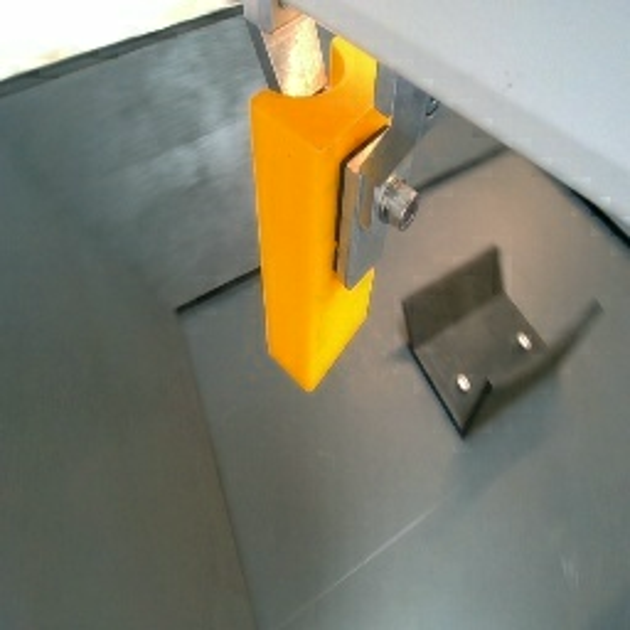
<question>Estimate the camera's range to the dark fixture @ (490, 333). I need it in m. Tell me briefly.</question>
<answer>Somewhere near 0.388 meters.</answer>
<question>Can you estimate how far the dark fixture @ (490, 333) is from pixel (463, 50) (m)? Answer in a sentence.</question>
<answer>That's roughly 0.361 meters.</answer>
<question>which of pixel (350, 294) and pixel (77, 365) does the camera see from farther away
Answer in a sentence.</question>
<answer>Pixel (77, 365) is deeper.</answer>
<question>which one closer to camera, pixel (225, 417) or pixel (382, 589)? Tell me briefly.</question>
<answer>Pixel (382, 589), by the look of it.</answer>
<question>How far is pixel (350, 294) from pixel (225, 417) (m)? Tell me briefly.</question>
<answer>Around 0.234 meters.</answer>
